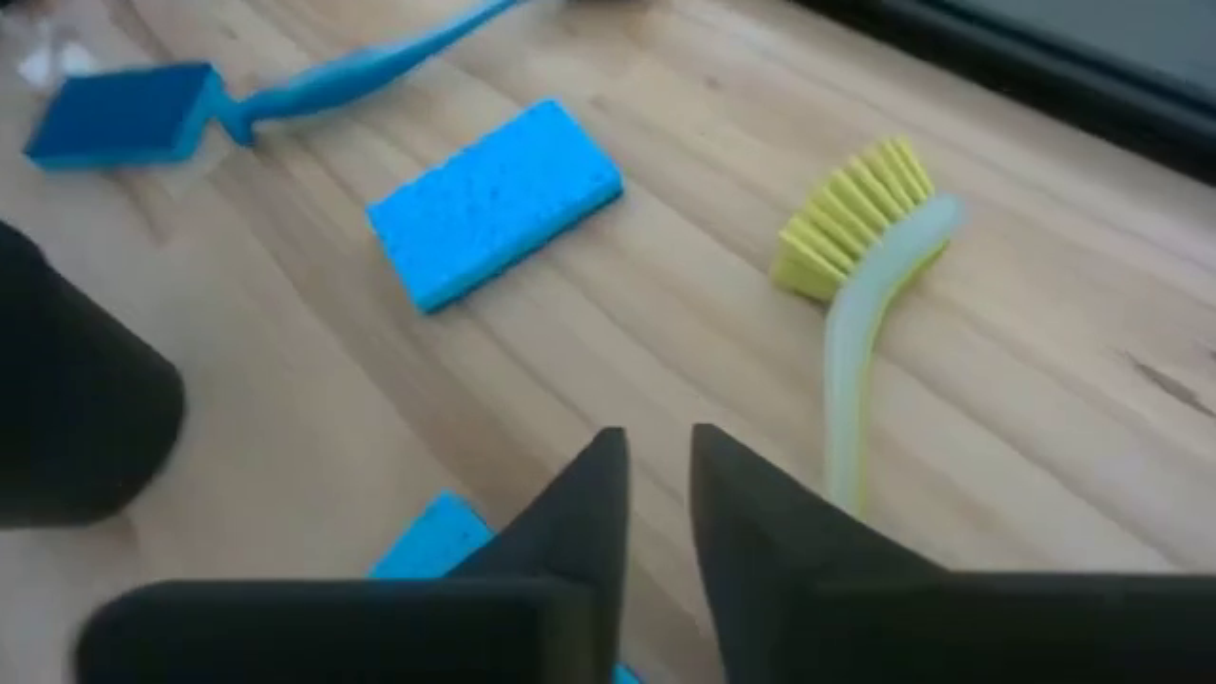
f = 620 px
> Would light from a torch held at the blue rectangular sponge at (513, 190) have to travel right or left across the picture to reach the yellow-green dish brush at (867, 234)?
Right.
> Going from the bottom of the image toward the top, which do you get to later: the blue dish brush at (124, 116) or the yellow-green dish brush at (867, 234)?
The blue dish brush.
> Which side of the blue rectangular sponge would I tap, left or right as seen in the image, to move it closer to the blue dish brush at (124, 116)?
Right.
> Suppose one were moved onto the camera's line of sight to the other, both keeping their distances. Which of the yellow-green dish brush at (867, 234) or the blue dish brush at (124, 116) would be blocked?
The blue dish brush.
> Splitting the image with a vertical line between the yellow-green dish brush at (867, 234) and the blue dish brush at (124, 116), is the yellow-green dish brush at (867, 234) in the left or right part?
Right.
